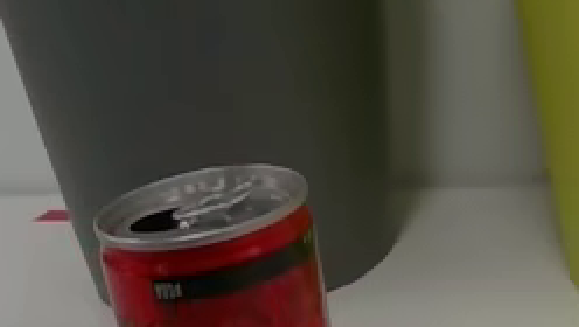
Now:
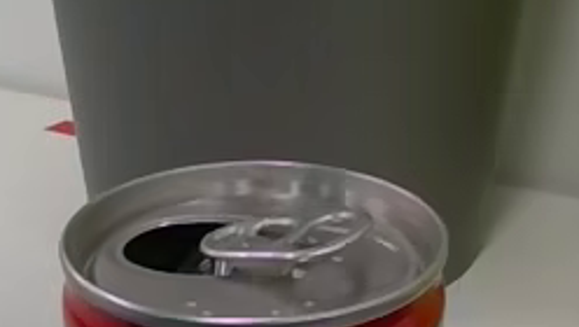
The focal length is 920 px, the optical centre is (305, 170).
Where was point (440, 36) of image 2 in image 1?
[324, 80]
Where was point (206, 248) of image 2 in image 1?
[175, 216]
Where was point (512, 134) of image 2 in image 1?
[412, 148]
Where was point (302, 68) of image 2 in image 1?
[227, 122]
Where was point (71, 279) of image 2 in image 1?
[105, 241]
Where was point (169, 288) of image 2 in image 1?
[159, 234]
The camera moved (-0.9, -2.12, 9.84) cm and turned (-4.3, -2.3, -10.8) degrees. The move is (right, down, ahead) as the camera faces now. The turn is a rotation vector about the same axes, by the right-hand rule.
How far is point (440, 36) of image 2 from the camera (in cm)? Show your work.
Match in image 1: (324, 80)
Lens distortion: small
With the camera's turn undone = (324, 80) rotated by (4.3, 2.3, 10.8) degrees = (384, 19)
Shift in x = 384 - 440 = -56 px
Pixels from centre = 384 - 305 = 79 px
Depth = (focal length * move right - pixels from centre * move ahead) / shift = (920 * (-0.9) - 79 * 9.84) / (-56) = (-828 - 777.36) / (-56) = -1605.36 / (-56) = 28.7 cm
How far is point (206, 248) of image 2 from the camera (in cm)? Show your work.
Match in image 1: (175, 216)
Lens distortion: small
With the camera's turn undone = (175, 216) rotated by (4.3, 2.3, 10.8) degrees = (212, 126)
Shift in y = 126 - 248 = -122 px
Pixels from centre = 126 - 170 = -44 px
Depth = (focal length * move down - pixels from centre * move ahead) / shift = (920 * (-2.12) - (-44) * 9.84) / (-122) = (-1950.4 - (-432.96)) / (-122) = -1517.44 / (-122) = 12.4 cm
